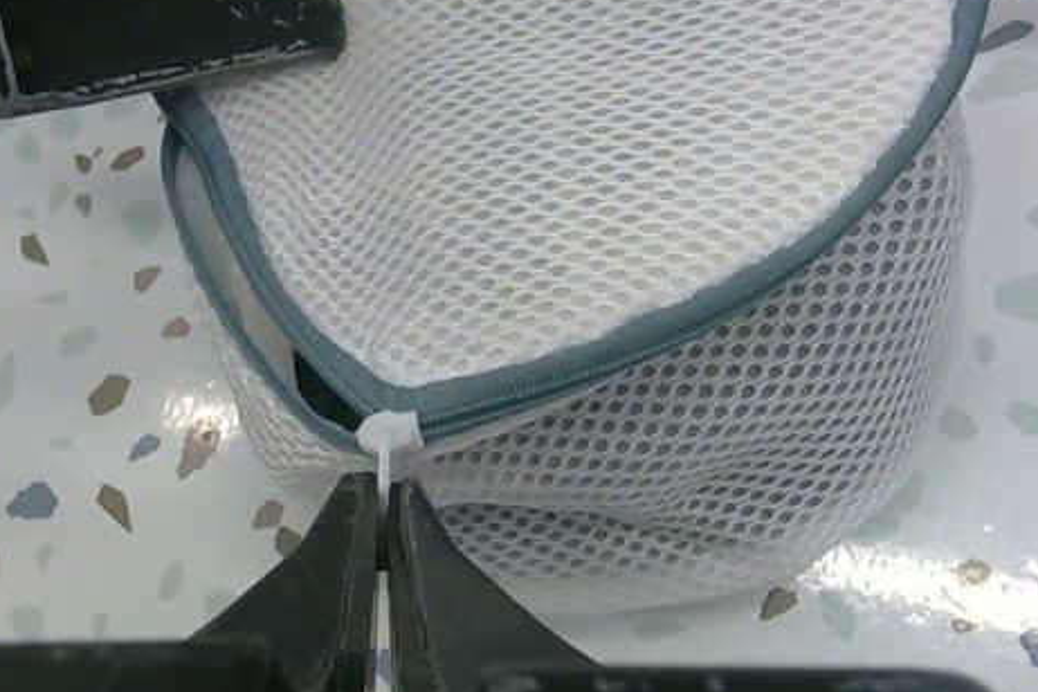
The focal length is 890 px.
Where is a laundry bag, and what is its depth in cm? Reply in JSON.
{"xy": [589, 257], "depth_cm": 15.5}
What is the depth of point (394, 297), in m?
0.16
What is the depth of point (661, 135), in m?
0.17
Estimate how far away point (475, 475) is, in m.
0.17
